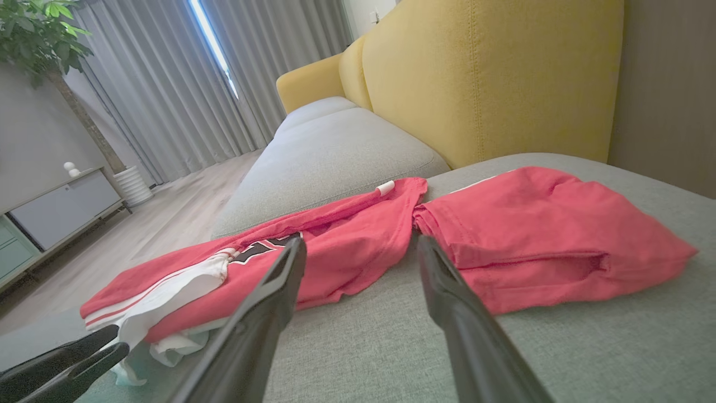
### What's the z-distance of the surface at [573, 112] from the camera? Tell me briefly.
Looks like 49.4 centimeters.

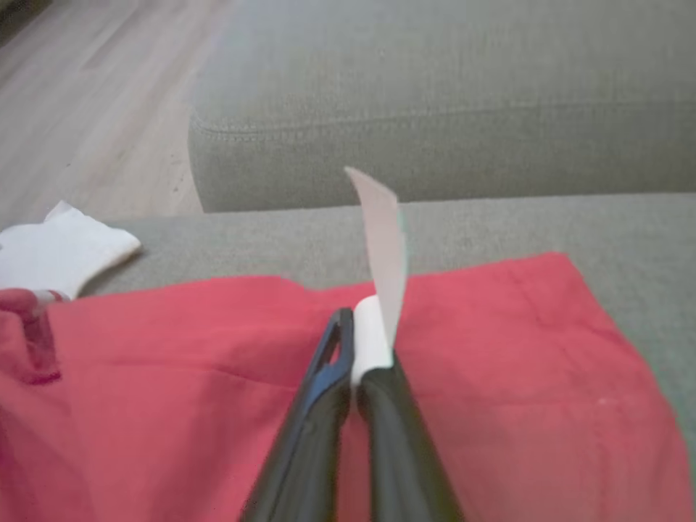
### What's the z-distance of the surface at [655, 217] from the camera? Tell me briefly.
Looks like 14.1 centimeters.

